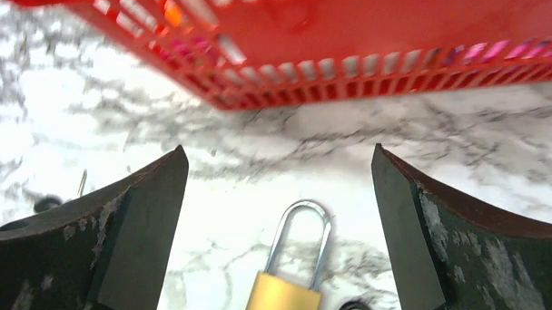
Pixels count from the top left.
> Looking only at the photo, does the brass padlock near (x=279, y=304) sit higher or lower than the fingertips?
Lower.
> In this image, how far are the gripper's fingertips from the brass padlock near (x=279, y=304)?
Approx. 0.193 m.
